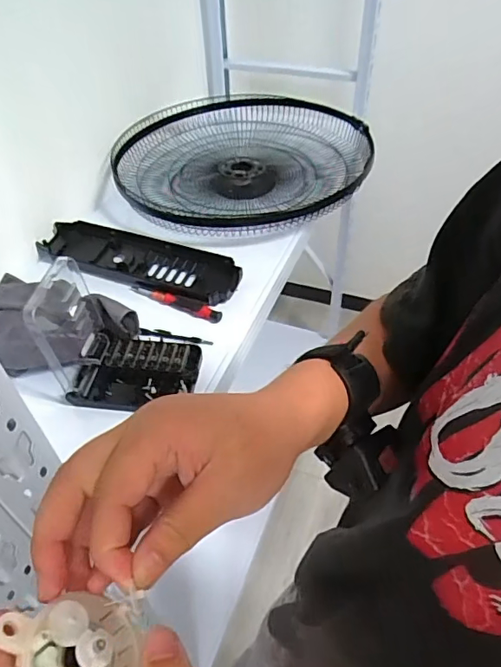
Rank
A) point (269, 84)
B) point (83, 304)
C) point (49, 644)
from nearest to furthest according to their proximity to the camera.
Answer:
1. point (49, 644)
2. point (83, 304)
3. point (269, 84)

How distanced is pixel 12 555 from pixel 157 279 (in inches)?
20.13

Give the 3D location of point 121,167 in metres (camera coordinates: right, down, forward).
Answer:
(-0.239, -0.308, 0.911)

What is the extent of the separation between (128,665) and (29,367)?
19.71 inches

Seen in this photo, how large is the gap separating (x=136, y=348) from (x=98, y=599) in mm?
471

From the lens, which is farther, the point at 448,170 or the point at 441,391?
the point at 448,170

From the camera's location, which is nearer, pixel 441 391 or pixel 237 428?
pixel 237 428

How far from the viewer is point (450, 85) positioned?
1.24m

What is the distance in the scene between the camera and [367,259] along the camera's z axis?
143.0 centimetres

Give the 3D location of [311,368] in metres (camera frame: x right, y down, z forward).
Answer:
(0.039, 0.023, 0.315)

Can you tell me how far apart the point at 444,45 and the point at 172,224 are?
2.762ft

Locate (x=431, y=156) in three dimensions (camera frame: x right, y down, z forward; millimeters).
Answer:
(488, -479, 1325)

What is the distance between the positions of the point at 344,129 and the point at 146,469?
3.177 feet

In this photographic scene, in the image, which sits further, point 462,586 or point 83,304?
point 83,304

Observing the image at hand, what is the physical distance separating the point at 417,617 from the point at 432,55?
1265 mm

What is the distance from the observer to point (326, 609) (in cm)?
34.7

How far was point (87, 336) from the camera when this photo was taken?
666 mm

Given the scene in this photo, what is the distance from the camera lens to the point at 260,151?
103.1 centimetres

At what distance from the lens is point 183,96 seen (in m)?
1.53

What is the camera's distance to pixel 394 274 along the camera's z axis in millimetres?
1484

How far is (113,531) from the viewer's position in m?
0.21

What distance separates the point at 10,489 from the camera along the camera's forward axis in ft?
1.06

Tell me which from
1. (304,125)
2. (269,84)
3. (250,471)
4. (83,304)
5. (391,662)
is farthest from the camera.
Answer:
(269,84)
